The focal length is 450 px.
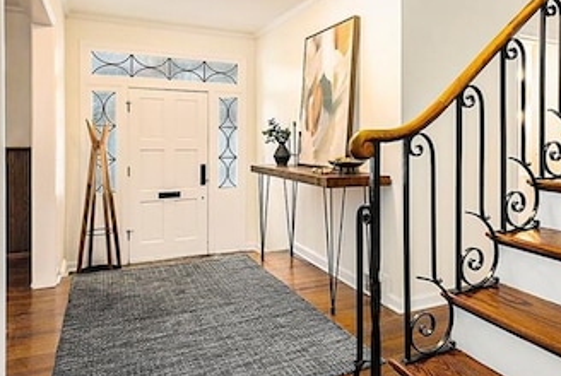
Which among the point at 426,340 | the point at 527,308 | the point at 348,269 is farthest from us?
the point at 348,269

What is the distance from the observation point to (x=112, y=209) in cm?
472

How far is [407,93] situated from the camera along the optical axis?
3.12 meters

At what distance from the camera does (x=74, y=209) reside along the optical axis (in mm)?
4839

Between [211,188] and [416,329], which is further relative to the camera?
[211,188]

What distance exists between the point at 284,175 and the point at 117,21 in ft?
8.49

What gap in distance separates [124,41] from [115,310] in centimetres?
279

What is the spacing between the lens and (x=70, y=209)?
4.83 meters

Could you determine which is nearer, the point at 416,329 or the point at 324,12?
the point at 416,329

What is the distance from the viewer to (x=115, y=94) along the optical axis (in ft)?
15.9

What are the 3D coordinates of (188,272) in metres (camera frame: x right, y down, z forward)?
(-0.81, 0.75, 4.43)

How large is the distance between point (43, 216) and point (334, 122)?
99.2 inches

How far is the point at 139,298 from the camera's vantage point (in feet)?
12.4

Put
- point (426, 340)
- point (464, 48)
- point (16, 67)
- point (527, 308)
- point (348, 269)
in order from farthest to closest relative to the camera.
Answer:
point (16, 67), point (348, 269), point (464, 48), point (426, 340), point (527, 308)

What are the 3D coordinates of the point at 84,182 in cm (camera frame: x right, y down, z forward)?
(-195, -10, 486)

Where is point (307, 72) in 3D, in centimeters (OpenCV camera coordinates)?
(28, -113, 425)

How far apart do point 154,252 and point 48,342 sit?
2050 millimetres

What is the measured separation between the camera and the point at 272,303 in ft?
11.5

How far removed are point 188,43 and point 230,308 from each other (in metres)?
3.04

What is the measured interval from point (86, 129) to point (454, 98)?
4.10m

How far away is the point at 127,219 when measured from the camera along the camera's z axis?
16.2 ft

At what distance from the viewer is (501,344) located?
5.12 feet

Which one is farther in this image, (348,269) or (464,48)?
(348,269)
